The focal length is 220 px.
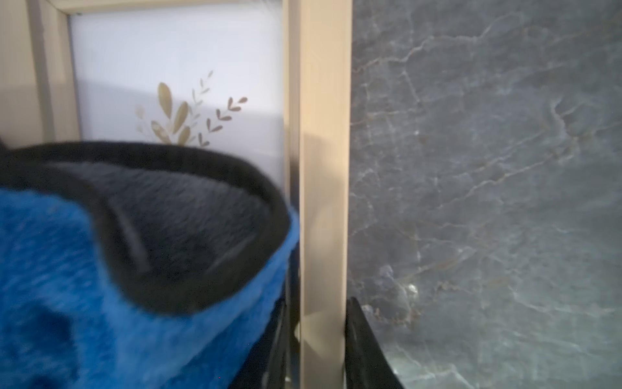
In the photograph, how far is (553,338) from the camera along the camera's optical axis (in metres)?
0.092

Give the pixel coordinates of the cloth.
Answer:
[100, 303]

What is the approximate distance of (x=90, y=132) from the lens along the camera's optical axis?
0.109 meters

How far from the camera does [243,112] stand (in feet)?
0.325

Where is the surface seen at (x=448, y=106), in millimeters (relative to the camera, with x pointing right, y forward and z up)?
(56, 88, 32)

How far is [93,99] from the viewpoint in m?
0.107

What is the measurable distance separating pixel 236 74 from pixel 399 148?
78 mm

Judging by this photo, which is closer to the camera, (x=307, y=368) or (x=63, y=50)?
(x=307, y=368)

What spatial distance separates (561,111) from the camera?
0.084 meters

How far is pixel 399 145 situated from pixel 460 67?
0.117 ft

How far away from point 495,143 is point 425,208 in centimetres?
3.6

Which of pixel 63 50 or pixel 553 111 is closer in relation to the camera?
pixel 553 111

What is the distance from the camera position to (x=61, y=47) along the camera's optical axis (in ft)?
0.341

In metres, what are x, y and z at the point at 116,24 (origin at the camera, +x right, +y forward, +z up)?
(-0.090, 0.101, 0.072)

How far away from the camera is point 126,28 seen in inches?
3.95

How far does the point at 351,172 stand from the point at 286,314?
60 millimetres

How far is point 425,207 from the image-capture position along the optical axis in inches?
3.67
